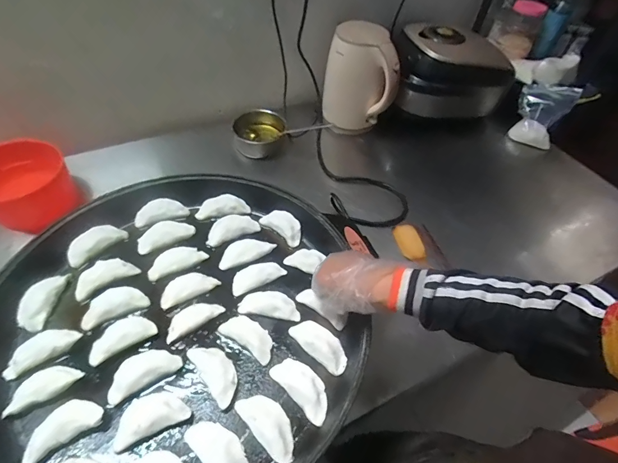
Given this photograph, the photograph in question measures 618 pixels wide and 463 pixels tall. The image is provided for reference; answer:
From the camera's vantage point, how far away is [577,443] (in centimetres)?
20.2

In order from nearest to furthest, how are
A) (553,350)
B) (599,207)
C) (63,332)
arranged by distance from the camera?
(553,350)
(63,332)
(599,207)

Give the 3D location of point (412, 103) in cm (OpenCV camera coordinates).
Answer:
(26.3, -32.4, 89.1)

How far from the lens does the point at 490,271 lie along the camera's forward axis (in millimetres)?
1208

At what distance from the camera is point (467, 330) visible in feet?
1.29

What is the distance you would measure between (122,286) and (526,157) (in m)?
1.04

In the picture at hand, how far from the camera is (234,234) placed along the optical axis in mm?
647

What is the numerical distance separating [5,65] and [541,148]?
125.9 centimetres

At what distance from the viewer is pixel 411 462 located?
417 millimetres

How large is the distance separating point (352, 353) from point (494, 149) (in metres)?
0.78

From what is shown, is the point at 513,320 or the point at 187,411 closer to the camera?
the point at 513,320

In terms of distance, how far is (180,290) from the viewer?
568 mm

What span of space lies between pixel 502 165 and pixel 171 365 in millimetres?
991

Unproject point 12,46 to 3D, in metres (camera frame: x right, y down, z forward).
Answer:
(-0.573, -0.358, 0.679)

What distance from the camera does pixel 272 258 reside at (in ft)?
2.08

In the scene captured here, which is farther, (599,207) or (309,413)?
(599,207)

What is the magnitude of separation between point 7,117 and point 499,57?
114.8 cm

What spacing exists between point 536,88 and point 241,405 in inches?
41.12

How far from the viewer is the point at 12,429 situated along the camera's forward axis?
0.44 m

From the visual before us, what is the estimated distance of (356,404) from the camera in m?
0.64

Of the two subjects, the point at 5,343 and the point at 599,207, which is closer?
the point at 5,343

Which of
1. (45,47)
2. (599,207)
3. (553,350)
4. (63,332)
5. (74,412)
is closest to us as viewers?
(553,350)

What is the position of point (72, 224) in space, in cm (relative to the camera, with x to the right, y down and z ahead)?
(-47.2, -1.4, 70.0)
